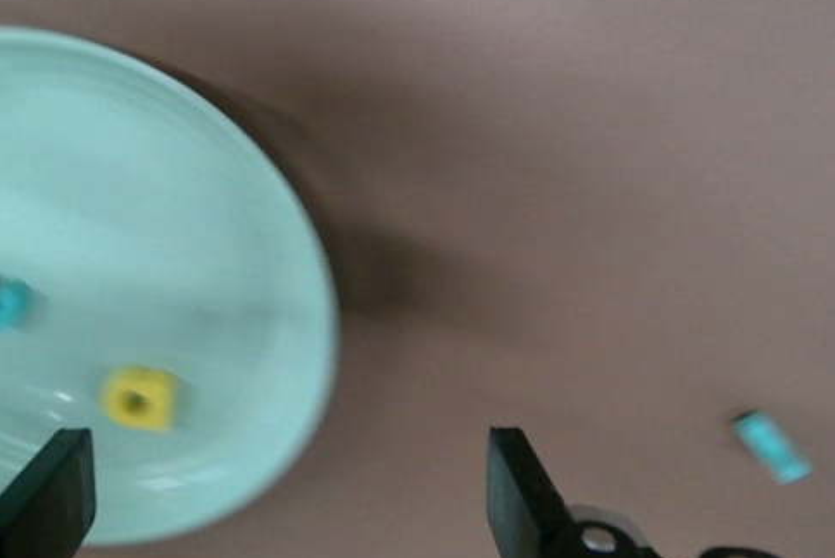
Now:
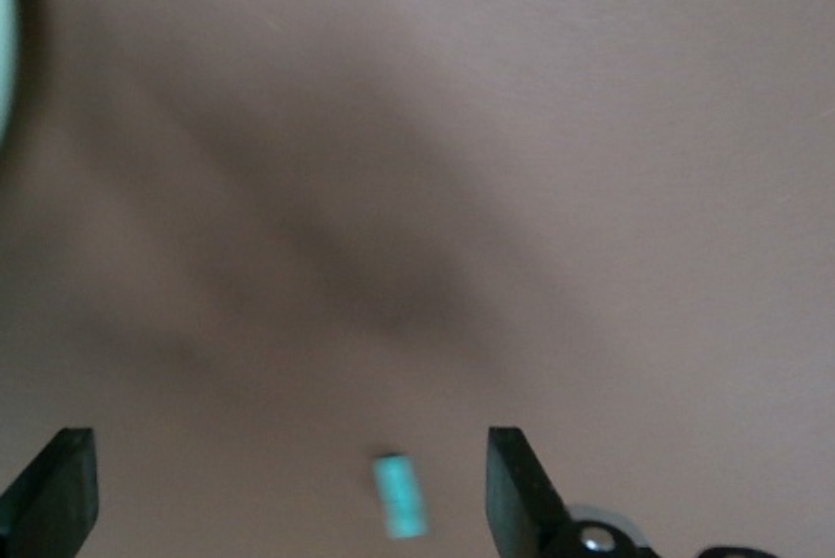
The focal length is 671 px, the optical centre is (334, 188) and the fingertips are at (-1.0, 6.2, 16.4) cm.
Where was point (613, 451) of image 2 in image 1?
out of view
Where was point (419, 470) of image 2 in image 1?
[778, 418]
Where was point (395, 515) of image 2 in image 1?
[775, 465]
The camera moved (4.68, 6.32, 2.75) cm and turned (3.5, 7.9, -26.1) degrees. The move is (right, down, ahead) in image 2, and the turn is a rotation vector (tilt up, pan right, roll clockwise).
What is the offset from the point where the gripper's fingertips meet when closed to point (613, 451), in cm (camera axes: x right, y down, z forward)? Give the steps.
Same point in image 1: out of view, so can't triangulate
Estimated depth ≈ 23.8 cm
Right of the camera = (x - centre x) · depth / focal length = (613 - 334) · 23.8 / 671 = 9.9 cm
Down from the camera = (y - centre y) · depth / focal length = (451 - 188) · 23.8 / 671 = 9.3 cm
Offset = (right, down, depth) - fingertips = (9.9, 9.3, 23.8) - (-1.0, 6.2, 16.4) = (10.9, 3.1, 7.4) cm
Between the fingers? no
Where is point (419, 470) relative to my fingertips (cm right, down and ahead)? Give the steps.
Same point in image 1: (778, 418)
Lens distortion: small
Corrected for the turn = (778, 418) rotated by (-3.5, -7.9, 26.1) degrees = (524, 594)
Disparity in y = 594 - 470 = 124 px
Pixels from centre = 594 - 188 = 406 px
Depth = (focal length · move down - pixels from centre · move ahead) / disparity = (671 · 6.32 - 406 · 2.75) / 124 = (4240.72 - 1116.5) / 124 = 3124.22 / 124 = 25.2 cm
Right of the camera = (x - centre x) · depth / focal length = (419 - 334) · 25.2 / 671 = 3.2 cm
Down from the camera = (y - centre y) · depth / focal length = (470 - 188) · 25.2 / 671 = 10.6 cm
Offset = (right, down, depth) - fingertips = (3.2, 10.6, 25.2) - (-1.0, 6.2, 16.4) = (4.2, 4.4, 8.8) cm
Between the fingers? no
